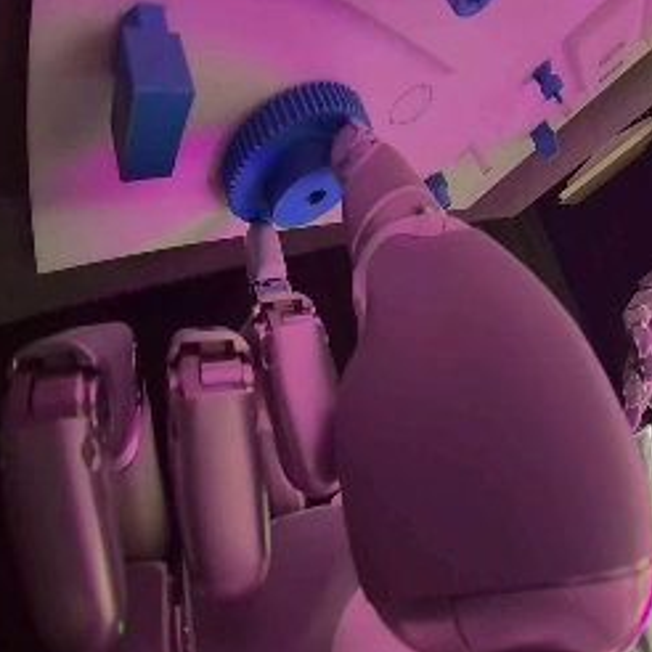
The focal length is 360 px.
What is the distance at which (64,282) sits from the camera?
0.433 ft

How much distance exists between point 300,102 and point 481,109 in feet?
0.426

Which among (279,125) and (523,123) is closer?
(279,125)

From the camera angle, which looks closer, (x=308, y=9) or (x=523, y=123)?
(x=308, y=9)

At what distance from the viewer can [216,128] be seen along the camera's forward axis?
0.104 meters

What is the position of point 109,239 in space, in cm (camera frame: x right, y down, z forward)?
(-8.4, -2.5, 12.4)

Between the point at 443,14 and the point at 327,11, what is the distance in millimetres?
37

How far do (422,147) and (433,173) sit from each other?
0.047 m

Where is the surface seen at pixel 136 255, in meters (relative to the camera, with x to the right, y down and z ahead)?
(-0.085, -0.024, 0.147)

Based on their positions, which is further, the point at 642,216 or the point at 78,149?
the point at 642,216

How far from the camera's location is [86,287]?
5.72 inches

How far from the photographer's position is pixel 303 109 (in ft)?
0.341

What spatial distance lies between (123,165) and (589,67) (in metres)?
0.261

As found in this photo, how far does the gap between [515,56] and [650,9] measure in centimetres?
12.1

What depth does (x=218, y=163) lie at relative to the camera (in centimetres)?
12.0

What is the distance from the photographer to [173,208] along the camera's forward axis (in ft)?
0.424

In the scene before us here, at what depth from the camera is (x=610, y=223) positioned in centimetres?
197.8

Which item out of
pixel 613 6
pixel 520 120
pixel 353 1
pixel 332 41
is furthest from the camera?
pixel 520 120

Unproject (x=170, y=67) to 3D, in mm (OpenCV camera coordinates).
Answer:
(-30, -38, 57)

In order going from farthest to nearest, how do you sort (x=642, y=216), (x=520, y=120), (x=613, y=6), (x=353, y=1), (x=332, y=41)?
1. (x=642, y=216)
2. (x=520, y=120)
3. (x=613, y=6)
4. (x=332, y=41)
5. (x=353, y=1)

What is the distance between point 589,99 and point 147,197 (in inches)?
14.07

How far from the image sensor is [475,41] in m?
0.113

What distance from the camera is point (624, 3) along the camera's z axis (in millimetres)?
114
